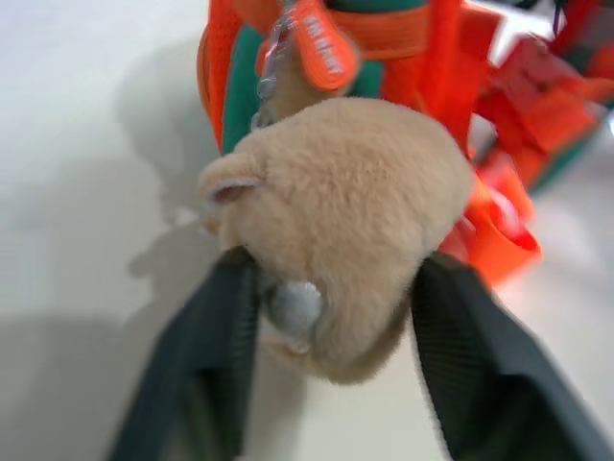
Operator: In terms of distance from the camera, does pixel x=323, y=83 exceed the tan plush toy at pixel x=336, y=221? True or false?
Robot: True.
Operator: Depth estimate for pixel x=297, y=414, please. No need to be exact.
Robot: 5 inches.
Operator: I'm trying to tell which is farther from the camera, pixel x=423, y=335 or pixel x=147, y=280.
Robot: Pixel x=147, y=280.
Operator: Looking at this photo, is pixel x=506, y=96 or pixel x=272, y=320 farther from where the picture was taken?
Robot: Pixel x=506, y=96.
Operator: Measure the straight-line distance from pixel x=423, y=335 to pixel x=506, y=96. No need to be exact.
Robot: 7 inches.
